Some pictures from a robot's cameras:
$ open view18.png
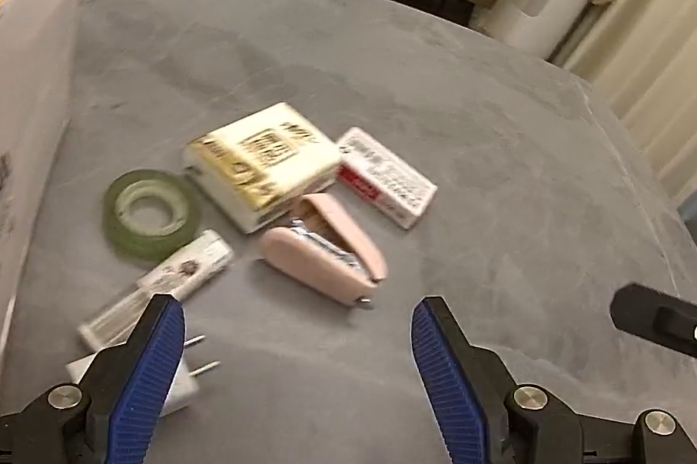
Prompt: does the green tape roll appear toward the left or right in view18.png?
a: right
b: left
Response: b: left

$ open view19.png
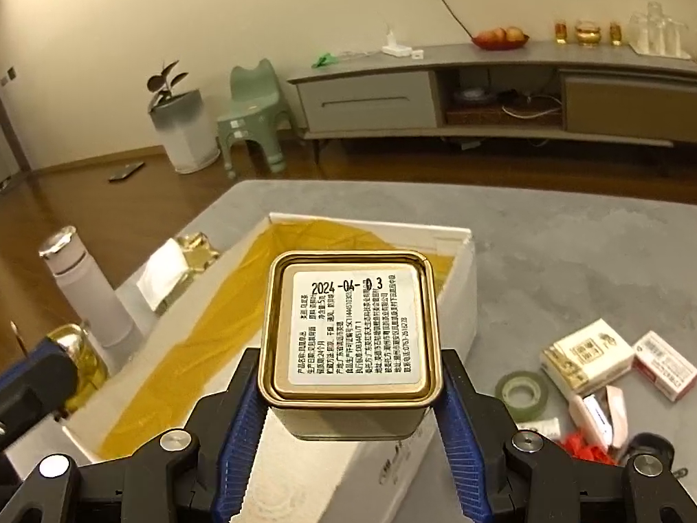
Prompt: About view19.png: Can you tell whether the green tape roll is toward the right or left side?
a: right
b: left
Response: a: right

